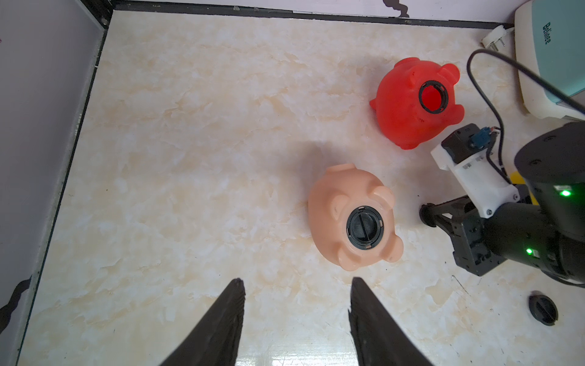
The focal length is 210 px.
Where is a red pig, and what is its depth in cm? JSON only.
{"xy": [415, 107], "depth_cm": 27.3}
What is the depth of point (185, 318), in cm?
26.8
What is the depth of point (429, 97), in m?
0.284
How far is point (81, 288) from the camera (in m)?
0.267
